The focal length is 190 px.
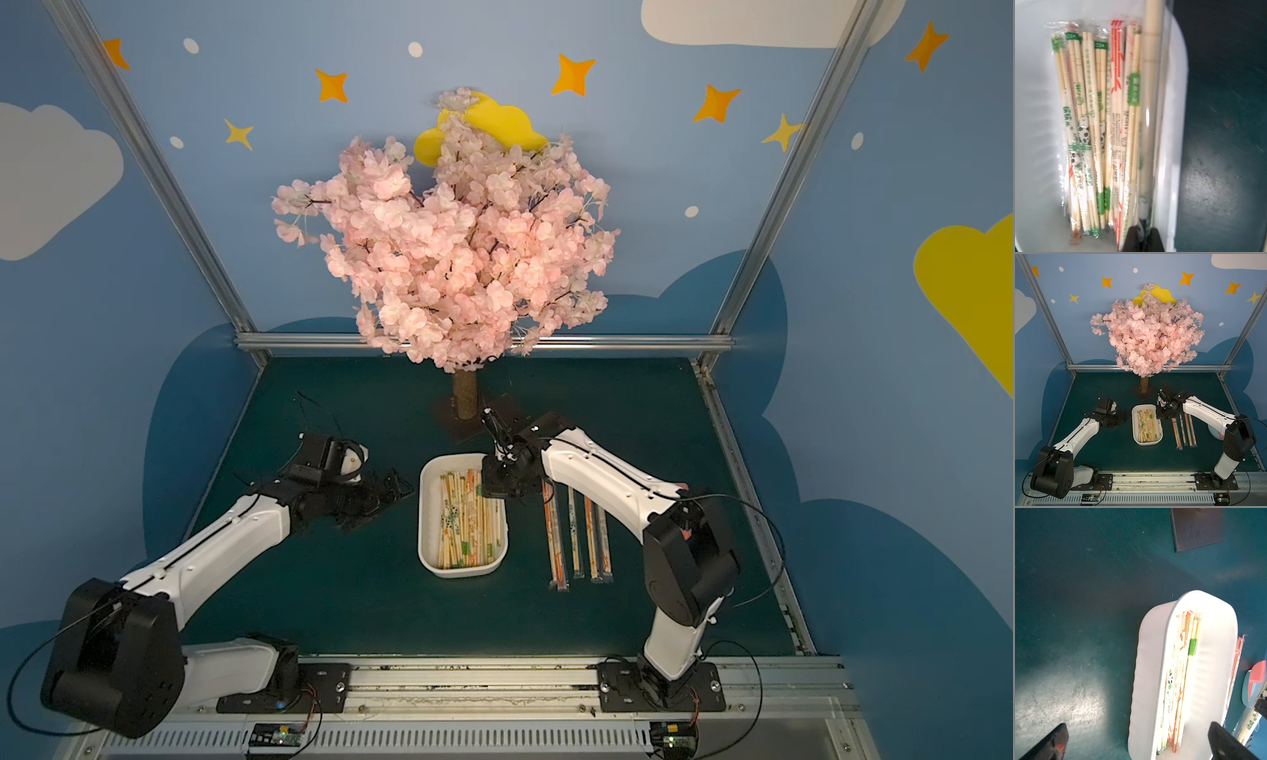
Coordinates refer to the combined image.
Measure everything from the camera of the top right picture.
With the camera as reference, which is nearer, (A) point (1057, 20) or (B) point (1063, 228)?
(A) point (1057, 20)

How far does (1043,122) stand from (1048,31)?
0.08 m

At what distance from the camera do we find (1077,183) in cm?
19.9

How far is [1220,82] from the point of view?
16.8cm

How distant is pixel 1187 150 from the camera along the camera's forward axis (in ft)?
0.61

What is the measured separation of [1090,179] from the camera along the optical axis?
19.4cm

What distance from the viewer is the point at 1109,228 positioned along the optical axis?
21.7 cm

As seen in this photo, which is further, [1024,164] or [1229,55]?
[1024,164]

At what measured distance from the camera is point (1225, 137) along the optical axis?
17.6 centimetres

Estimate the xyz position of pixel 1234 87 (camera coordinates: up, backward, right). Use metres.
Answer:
(0.030, -0.166, 0.078)

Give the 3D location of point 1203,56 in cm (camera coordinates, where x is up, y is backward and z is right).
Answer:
(5.5, -16.8, 5.2)

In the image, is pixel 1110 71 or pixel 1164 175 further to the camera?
pixel 1110 71

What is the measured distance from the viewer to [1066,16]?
165 millimetres

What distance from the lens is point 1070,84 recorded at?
18.0 centimetres

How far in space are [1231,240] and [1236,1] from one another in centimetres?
20.2

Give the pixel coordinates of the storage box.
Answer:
[1027,103]

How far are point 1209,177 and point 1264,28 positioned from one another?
12.3cm

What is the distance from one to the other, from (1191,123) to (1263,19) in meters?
0.09
